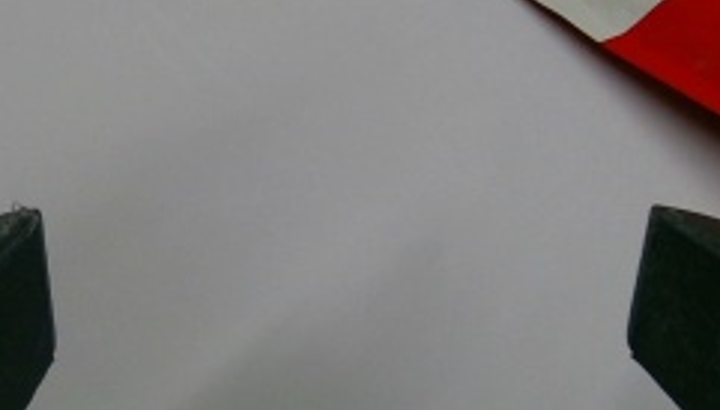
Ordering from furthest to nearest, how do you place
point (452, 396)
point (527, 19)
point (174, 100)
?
1. point (527, 19)
2. point (174, 100)
3. point (452, 396)

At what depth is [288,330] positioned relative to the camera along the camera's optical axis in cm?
14.7

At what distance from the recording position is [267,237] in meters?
0.160

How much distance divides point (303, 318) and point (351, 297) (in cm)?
1.2

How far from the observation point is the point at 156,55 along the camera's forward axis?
0.194 metres

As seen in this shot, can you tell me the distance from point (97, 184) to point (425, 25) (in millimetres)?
111

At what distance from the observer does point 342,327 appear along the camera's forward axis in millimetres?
148

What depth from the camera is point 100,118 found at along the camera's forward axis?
179 millimetres

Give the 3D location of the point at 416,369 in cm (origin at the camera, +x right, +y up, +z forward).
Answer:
(1.2, -3.6, 14.4)

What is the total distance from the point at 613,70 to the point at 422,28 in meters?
0.056

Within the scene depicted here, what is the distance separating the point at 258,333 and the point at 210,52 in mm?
94

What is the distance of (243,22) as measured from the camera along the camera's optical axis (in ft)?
0.669

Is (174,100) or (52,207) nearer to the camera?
(52,207)

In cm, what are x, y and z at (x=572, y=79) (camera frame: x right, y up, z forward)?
(6.0, 3.6, 19.6)

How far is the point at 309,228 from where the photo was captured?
163 mm

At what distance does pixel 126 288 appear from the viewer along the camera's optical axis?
150 mm

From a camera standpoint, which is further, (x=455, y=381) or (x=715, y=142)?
(x=715, y=142)

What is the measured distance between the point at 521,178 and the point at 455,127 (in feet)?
0.074

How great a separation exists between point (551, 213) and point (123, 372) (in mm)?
109

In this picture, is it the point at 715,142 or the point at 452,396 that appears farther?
the point at 715,142

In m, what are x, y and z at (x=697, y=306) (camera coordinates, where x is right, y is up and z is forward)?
(0.042, -0.013, 0.089)

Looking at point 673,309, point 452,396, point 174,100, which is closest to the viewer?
point 673,309

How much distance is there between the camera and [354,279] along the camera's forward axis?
15.5 cm
